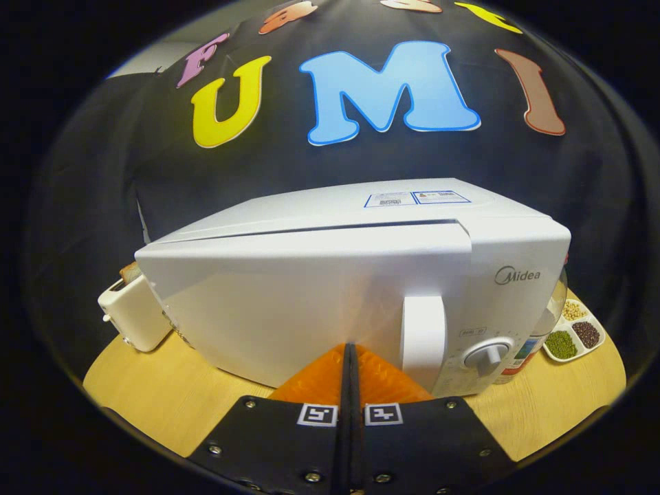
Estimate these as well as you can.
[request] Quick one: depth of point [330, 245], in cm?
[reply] Approximately 10.7 centimetres.
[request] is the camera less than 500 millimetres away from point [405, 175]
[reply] Yes.
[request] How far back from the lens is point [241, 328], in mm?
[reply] Approximately 164 millimetres.
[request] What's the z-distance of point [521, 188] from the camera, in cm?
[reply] Approximately 33.2 centimetres.
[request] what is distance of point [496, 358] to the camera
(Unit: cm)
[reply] Approximately 10.1 centimetres.
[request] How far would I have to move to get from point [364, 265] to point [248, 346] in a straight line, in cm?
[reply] Approximately 15.2 centimetres.
